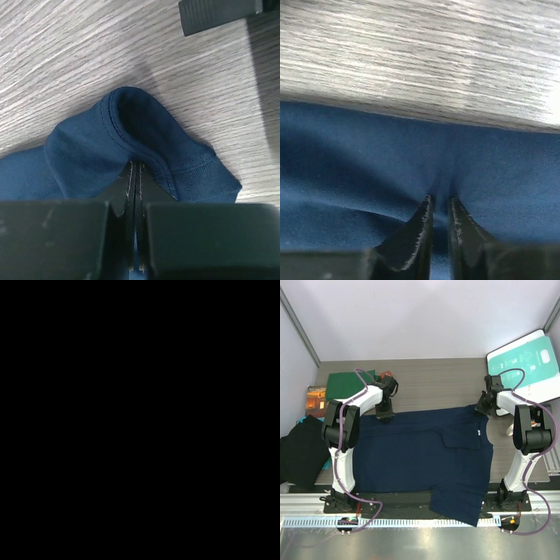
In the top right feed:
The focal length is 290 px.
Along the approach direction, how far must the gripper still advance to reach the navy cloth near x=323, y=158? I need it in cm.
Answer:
0.9
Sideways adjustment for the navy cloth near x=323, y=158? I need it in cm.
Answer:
5.6 left
